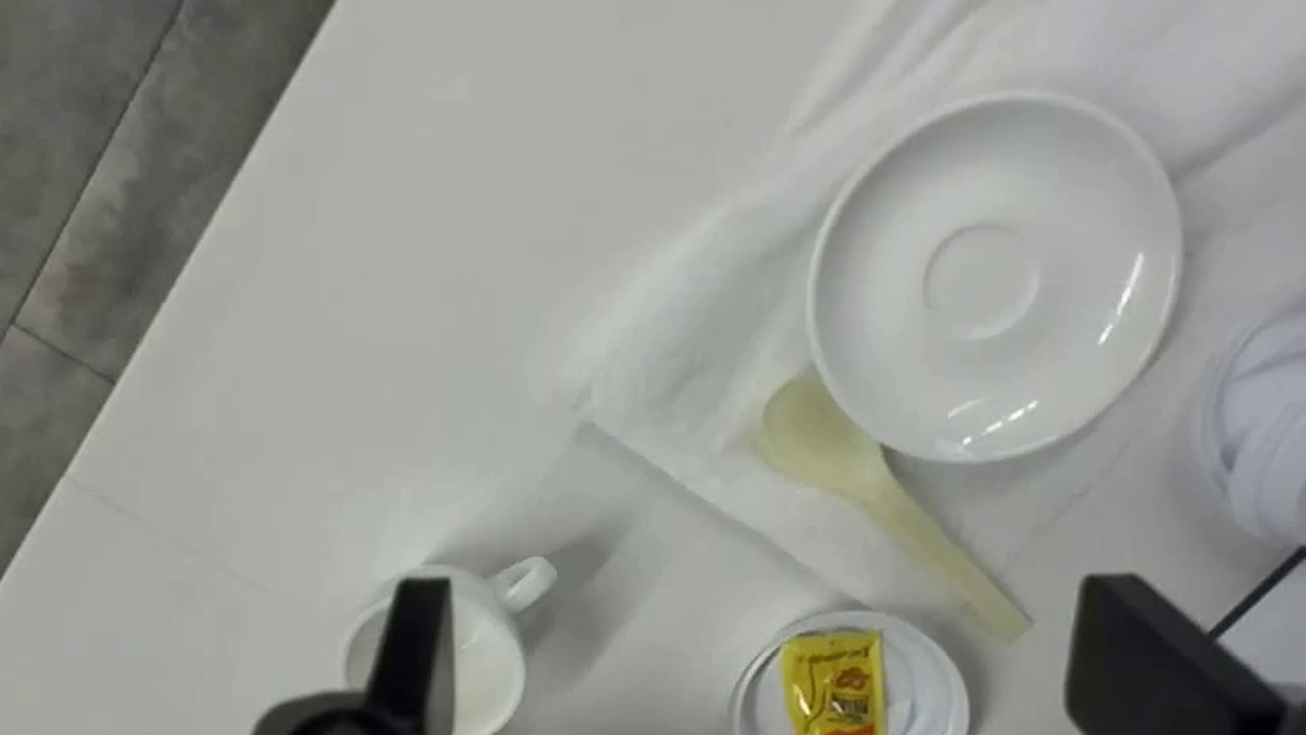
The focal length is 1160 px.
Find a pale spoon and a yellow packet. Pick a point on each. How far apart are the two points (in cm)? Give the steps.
Pale spoon: pixel (874, 499), depth: about 40.7 cm
Yellow packet: pixel (838, 727), depth: about 43.9 cm
Difference across the image: about 8.8 cm
Depth difference = 43.9 - 40.7 = 3.2 cm
Total distance = sqrt(difference across the image^2 + depth difference^2) = sqrt(8.8^2 + 3.2^2) = 9.4 cm
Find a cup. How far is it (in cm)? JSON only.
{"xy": [485, 663], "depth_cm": 41.4}
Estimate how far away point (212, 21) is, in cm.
119.9
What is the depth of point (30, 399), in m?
1.35
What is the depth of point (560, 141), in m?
0.37
